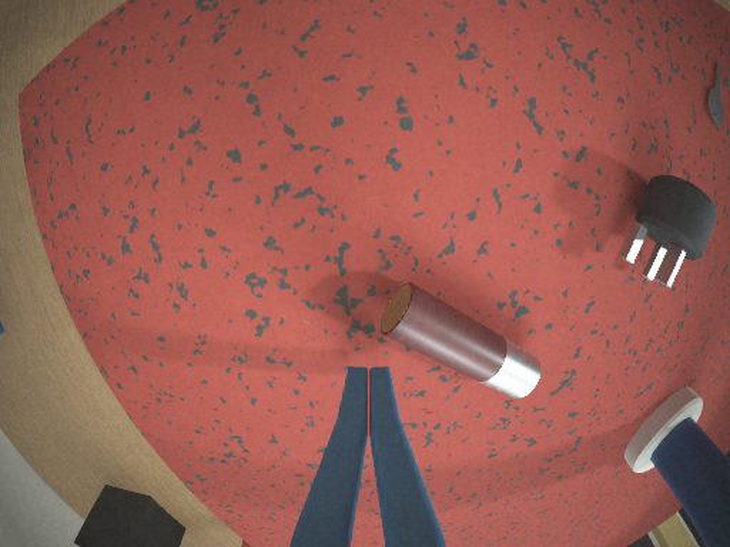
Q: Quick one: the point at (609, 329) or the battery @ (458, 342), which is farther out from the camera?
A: The point at (609, 329) sits farther back.
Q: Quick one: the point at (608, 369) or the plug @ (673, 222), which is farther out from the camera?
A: The point at (608, 369) sits farther back.
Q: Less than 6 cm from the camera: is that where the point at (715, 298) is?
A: no
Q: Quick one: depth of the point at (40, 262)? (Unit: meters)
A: The point at (40, 262) sits about 0.84 m away.
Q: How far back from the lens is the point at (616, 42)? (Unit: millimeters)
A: The depth is 81 mm.
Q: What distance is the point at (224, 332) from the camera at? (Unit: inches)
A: Looks like 5 in.
